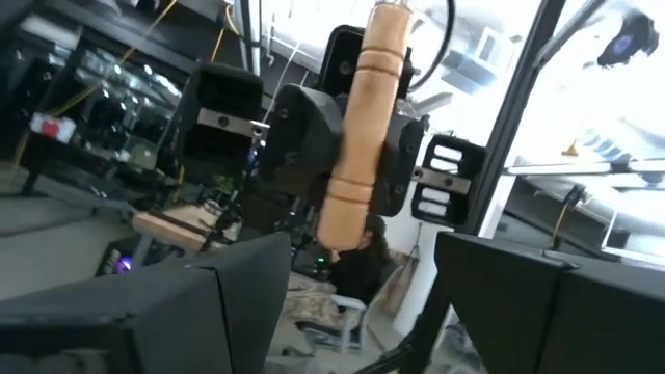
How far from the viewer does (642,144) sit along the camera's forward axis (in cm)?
315.4

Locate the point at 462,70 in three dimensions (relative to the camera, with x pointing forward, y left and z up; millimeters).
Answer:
(2893, -1108, 1038)

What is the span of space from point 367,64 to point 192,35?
16.426 feet

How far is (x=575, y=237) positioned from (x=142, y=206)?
20.027ft

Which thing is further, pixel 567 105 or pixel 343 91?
pixel 567 105

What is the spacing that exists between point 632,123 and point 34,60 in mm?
6326

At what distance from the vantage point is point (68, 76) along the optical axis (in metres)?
3.931

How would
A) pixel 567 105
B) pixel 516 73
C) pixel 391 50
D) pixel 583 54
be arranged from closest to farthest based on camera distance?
1. pixel 391 50
2. pixel 516 73
3. pixel 583 54
4. pixel 567 105

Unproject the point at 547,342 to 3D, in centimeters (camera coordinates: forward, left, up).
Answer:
(6.2, -4.0, -2.8)

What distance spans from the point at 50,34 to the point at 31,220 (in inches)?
91.48

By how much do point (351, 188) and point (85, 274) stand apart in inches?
124.56

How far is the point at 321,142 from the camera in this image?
14.7 centimetres

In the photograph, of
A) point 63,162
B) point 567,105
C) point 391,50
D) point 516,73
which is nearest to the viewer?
point 391,50

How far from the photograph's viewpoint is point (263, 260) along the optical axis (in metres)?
0.083

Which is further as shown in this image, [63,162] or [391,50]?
[63,162]

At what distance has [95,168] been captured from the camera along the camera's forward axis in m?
3.919

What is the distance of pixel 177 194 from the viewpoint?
4.054 meters

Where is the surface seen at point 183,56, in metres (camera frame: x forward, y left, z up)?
(4.315, 1.952, 1.725)

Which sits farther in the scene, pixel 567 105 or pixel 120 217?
pixel 120 217

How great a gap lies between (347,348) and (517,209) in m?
3.951

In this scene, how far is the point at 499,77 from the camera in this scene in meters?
2.772

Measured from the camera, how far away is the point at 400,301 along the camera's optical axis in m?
4.536

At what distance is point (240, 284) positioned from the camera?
0.229ft
